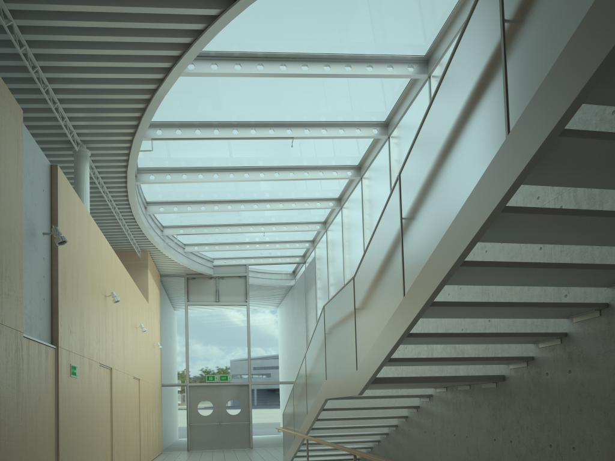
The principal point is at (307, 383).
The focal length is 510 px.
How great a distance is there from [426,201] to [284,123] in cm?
594

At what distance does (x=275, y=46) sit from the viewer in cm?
653

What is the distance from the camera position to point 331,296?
13.5 m

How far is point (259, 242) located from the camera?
15.2 metres

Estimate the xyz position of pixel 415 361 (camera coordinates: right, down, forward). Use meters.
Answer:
(0.99, -0.20, 4.66)

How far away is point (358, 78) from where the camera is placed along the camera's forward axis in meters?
7.40

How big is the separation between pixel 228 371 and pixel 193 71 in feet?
35.2

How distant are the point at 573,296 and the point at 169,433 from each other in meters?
13.8

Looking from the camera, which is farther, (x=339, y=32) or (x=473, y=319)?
(x=339, y=32)

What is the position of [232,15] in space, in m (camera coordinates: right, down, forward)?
(-0.76, -3.76, 5.22)

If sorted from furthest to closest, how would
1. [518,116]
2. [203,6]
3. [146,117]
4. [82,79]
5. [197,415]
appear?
[197,415], [146,117], [82,79], [203,6], [518,116]

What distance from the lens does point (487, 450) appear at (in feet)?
18.8

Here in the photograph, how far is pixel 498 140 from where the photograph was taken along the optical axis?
2.60m

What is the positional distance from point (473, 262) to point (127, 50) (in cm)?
484

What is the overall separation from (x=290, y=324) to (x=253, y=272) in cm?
212

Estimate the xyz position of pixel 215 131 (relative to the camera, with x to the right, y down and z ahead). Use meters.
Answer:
(-1.53, -4.21, 8.51)

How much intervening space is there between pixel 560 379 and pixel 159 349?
1310 cm

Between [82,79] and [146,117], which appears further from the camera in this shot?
[146,117]

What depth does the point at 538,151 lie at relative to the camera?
227 centimetres

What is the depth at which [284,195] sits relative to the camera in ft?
38.4

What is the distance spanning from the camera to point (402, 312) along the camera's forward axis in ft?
12.9

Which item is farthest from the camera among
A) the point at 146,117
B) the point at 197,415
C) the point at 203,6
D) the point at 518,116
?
the point at 197,415
